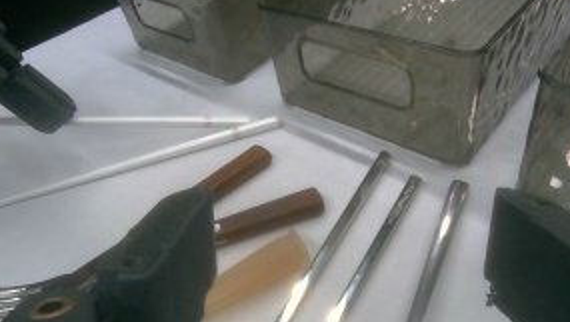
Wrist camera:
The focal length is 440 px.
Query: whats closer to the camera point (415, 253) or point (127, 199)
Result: point (415, 253)
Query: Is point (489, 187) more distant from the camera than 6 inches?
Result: yes
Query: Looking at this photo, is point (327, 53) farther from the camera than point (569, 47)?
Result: yes
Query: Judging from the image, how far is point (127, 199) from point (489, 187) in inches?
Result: 8.8 inches
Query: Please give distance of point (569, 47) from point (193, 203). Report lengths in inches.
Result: 7.8 inches
